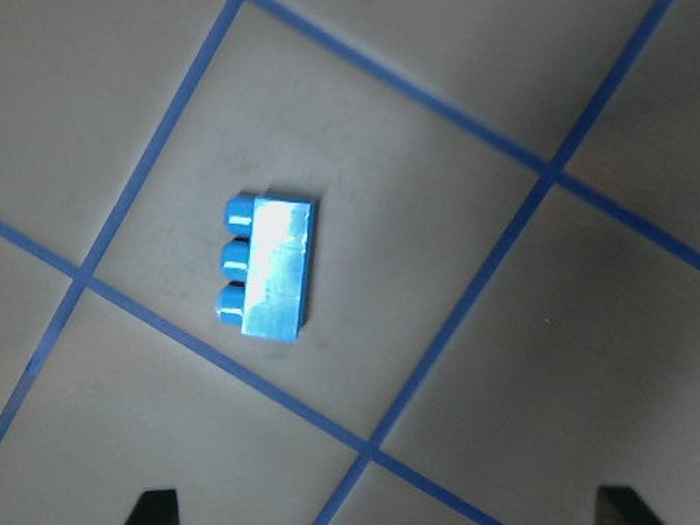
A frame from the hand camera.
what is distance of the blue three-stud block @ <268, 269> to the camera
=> Around 44 centimetres
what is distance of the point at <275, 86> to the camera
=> Around 45 centimetres
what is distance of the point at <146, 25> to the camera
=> Around 45 centimetres
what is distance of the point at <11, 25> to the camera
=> Around 45 centimetres
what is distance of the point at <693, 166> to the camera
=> Around 45 centimetres
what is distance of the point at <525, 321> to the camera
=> Around 48 centimetres
